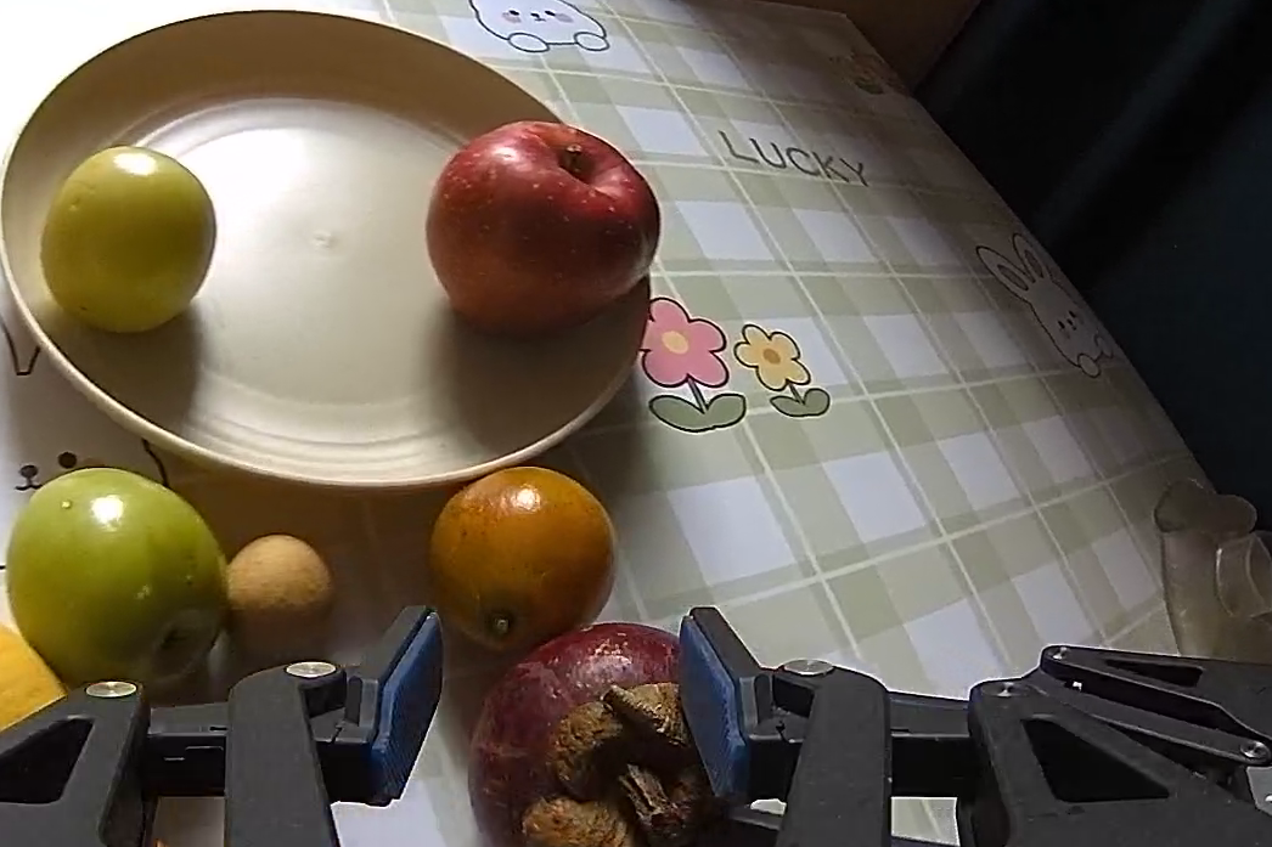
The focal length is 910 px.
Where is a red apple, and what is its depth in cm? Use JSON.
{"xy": [544, 227], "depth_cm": 23.0}
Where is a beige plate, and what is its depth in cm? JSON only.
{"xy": [320, 359], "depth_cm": 24.5}
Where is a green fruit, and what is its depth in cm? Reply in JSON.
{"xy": [131, 227], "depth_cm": 19.7}
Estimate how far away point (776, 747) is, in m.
0.102
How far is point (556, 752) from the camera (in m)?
0.147
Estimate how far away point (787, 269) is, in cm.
35.8
